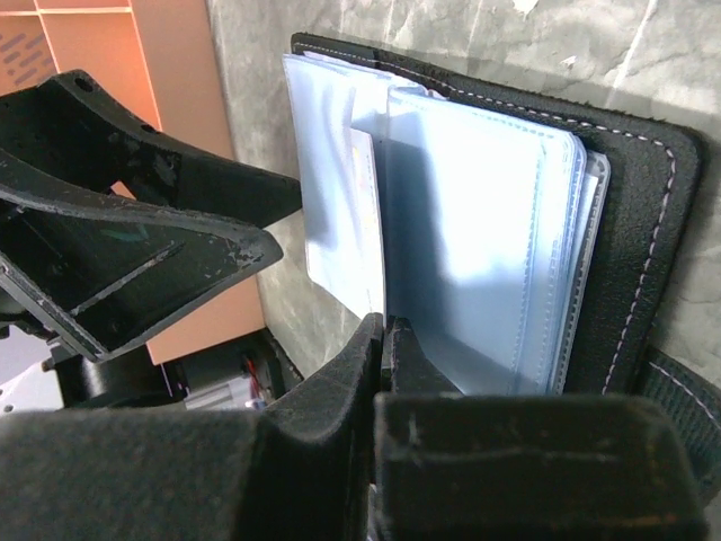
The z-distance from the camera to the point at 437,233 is 128 millimeters.
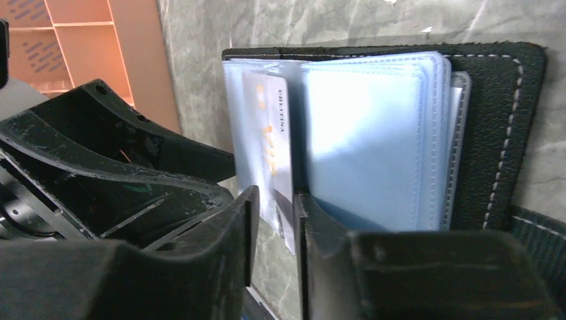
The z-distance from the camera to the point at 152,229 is 183 millimeters.
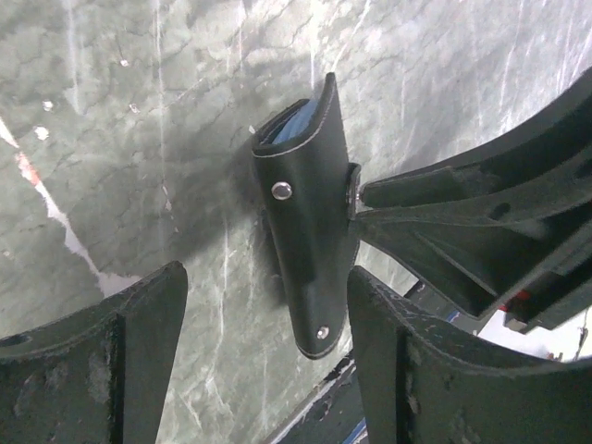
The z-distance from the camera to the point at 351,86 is 211 millimeters.
